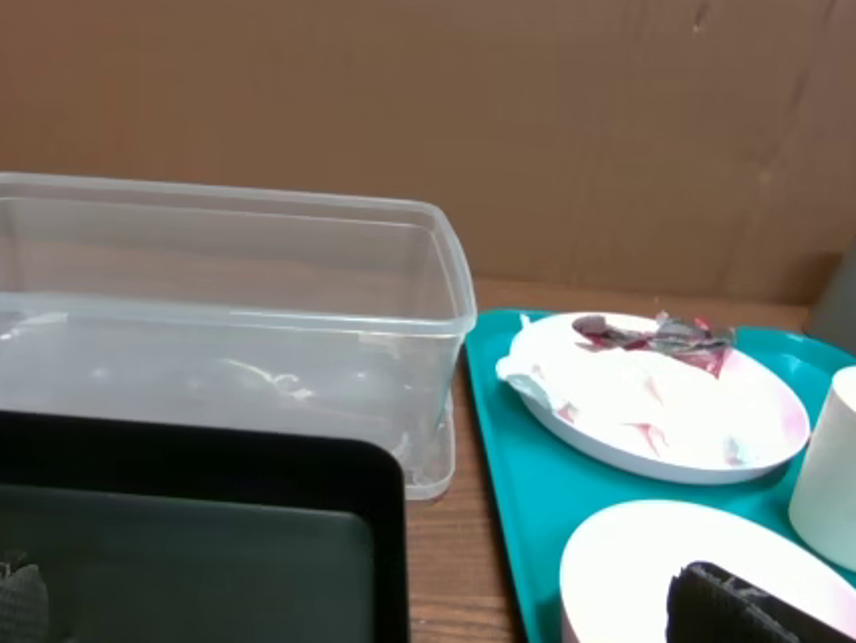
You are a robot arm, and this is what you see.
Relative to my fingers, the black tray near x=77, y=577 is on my left.
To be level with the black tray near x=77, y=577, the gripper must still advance 0.145 metres.
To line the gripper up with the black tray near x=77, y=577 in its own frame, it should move 0.125 metres to the left and 0.143 metres down.
